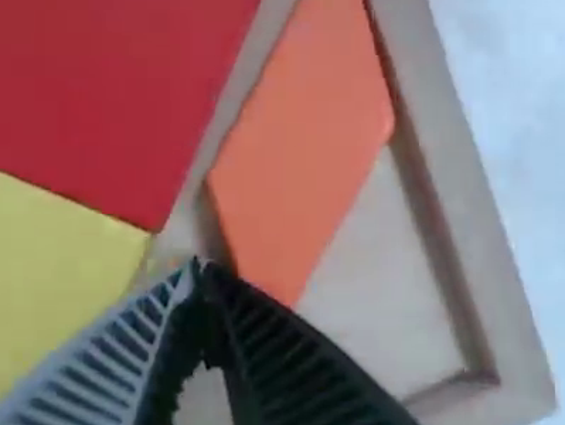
The square wooden tray at column 418, row 98 is how far from the camera?
A: 44 centimetres
B: 11 centimetres
C: 89 centimetres
D: 22 centimetres
-> B: 11 centimetres
Estimate the real-world distance between the spot at pixel column 323, row 197 and the red triangle at column 68, row 70.
A: 10 centimetres
B: 5 centimetres
C: 2 centimetres
D: 1 centimetre
-> B: 5 centimetres
Tell me which of the spot at pixel column 507, row 393 and the spot at pixel column 150, row 57 is more distant from the lens.
A: the spot at pixel column 150, row 57
B: the spot at pixel column 507, row 393
-> B: the spot at pixel column 507, row 393
In three-dimensional space, how far apart are the square wooden tray at column 418, row 98 and the spot at pixel column 150, row 57 in centimetres? A rough figure will do.
-> 5 centimetres
What's the range from the camera to the spot at pixel column 24, row 70?
A: 5 centimetres
B: 10 centimetres
-> B: 10 centimetres
What's the depth to the red triangle at column 68, row 70?
A: 5 centimetres
B: 10 centimetres
-> B: 10 centimetres
